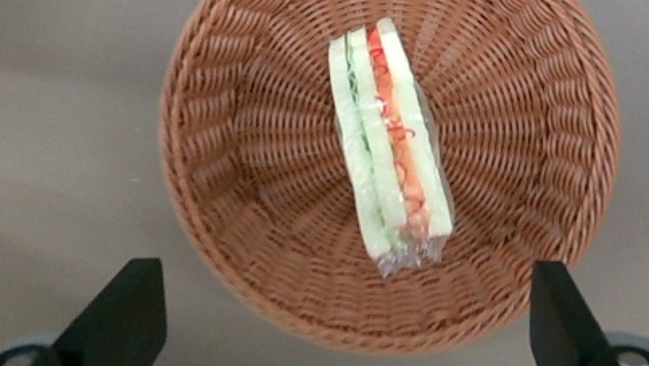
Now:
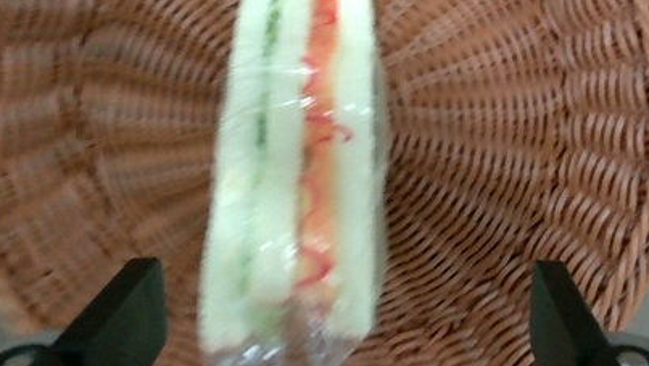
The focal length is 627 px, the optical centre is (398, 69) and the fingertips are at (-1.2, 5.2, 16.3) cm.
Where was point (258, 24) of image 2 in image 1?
[344, 84]
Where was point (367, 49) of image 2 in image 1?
[410, 82]
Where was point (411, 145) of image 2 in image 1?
[451, 131]
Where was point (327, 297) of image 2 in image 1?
[426, 217]
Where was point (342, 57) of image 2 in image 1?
[397, 90]
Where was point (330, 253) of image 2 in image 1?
[421, 195]
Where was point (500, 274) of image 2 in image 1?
[528, 198]
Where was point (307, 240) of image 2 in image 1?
[407, 192]
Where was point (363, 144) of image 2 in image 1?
[422, 135]
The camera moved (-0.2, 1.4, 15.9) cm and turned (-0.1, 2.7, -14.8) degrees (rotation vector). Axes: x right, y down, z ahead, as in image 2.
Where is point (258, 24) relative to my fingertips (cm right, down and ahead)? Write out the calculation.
In image 1: (344, 84)
Lens distortion: small
With the camera's turn undone = (344, 84) rotated by (0.1, -2.7, 14.8) degrees = (313, 65)
Shift in x = 313 - 258 = 55 px
Pixels from centre = 313 - 398 = -85 px
Depth = (focal length · move right - pixels from centre · move ahead) / shift = (627 · (-0.2) - (-85) · 15.9) / 55 = (-125.4 - (-1351.5)) / 55 = 1226.1 / 55 = 22.3 cm
Right of the camera = (x - centre x) · depth / focal length = (258 - 398) · 22.3 / 627 = -5.0 cm
Down from the camera = (y - centre y) · depth / focal length = (24 - 69) · 22.3 / 627 = -1.6 cm
From the fingertips = (right, down, depth) - fingertips = (-5.0, -1.6, 22.3) - (-1.2, 5.2, 16.3) = (-3.8, -6.8, 6.0) cm
If I closed now, would that point be between the fingertips? no
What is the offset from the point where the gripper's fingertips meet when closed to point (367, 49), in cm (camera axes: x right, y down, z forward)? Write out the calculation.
In image 1: (410, 82)
Lens distortion: small
With the camera's turn undone = (410, 82) rotated by (0.1, -2.7, 14.8) degrees = (377, 80)
Shift in y = 80 - 49 = 31 px
Pixels from centre = 80 - 69 = 11 px
Depth = (focal length · move down - pixels from centre · move ahead) / shift = (627 · 1.4 - 11 · 15.9) / 31 = (877.8 - 174.9) / 31 = 702.9 / 31 = 22.7 cm
Right of the camera = (x - centre x) · depth / focal length = (367 - 398) · 22.7 / 627 = -1.1 cm
Down from the camera = (y - centre y) · depth / focal length = (49 - 69) · 22.7 / 627 = -0.7 cm
From the fingertips = (right, down, depth) - fingertips = (-1.1, -0.7, 22.7) - (-1.2, 5.2, 16.3) = (0.1, -5.9, 6.4) cm
If I closed now, would that point be between the fingertips? no
